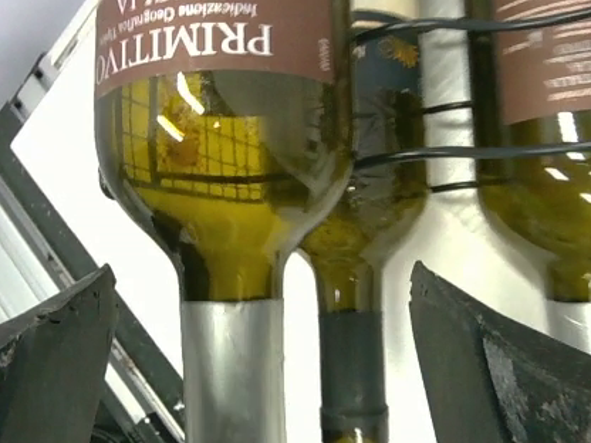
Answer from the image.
> How far to the side of the end effector does the wine bottle @ (583,210) lie? A rough figure will do. Don't use digits.
right one hundred seven millimetres
> Along the gripper's pointing direction, how far is the fingertip plane from the wine bottle @ (583,210)? A rough figure will do. Don't use digits.
thirty-nine millimetres
